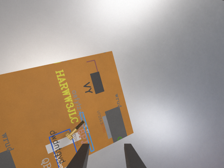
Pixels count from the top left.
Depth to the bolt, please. It's about 220 mm away.
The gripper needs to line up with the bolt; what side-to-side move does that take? 53 mm to the left, roughly.
